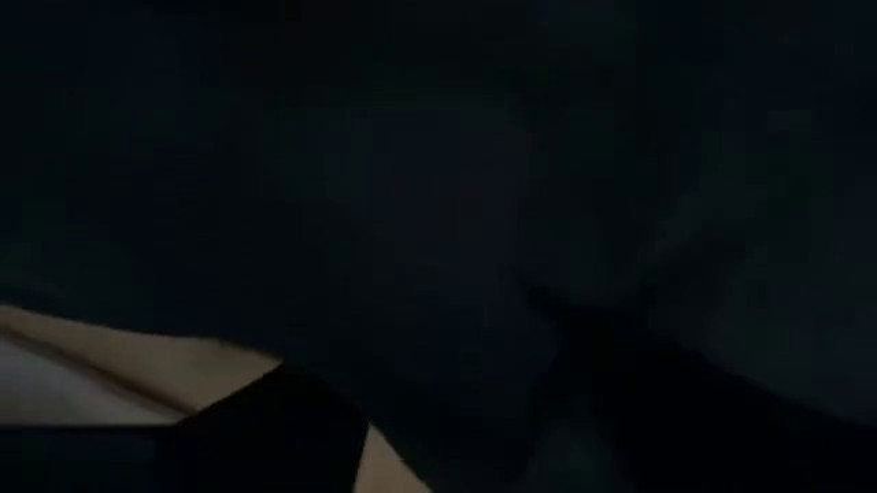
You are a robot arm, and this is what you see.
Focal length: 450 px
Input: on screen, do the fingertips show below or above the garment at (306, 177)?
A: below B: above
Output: A
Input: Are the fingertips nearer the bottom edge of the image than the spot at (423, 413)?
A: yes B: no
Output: B
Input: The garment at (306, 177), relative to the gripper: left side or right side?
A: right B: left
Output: B
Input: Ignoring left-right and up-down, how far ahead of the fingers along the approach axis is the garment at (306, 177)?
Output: 0.6 cm
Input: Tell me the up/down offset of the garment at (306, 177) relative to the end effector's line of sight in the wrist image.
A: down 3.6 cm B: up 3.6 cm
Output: B
